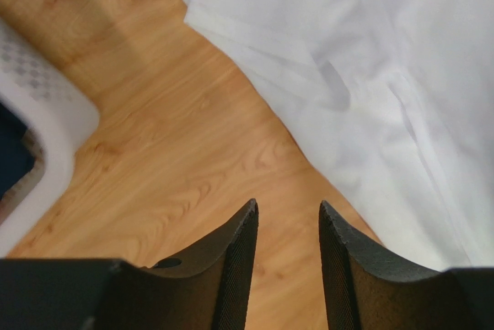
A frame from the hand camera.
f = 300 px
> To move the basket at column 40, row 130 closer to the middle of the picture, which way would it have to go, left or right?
right
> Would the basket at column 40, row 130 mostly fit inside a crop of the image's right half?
no
